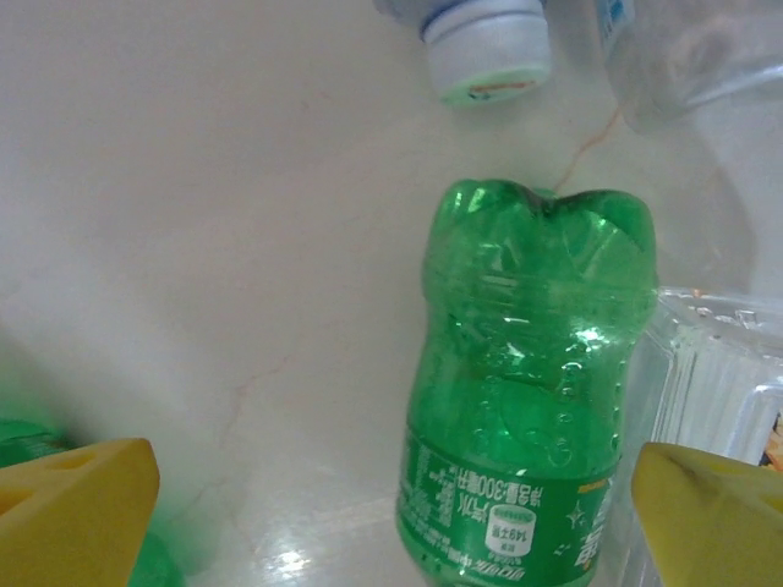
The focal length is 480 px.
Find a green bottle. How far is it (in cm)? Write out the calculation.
Position in the image: (526, 404)
Endpoints: (416, 376), (624, 399)
Size in the image = sqrt((624 - 416)^2 + (399 - 376)^2) = 209 px
True size ≈ 5.5 cm
Distance from the camera = focal length * true size / size in the image = 480 * 5.5 / 209 = 12.6 cm
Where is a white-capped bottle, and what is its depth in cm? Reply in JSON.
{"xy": [487, 49], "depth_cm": 11.9}
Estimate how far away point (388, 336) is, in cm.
18.0
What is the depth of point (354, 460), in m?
0.193
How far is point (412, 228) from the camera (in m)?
0.171
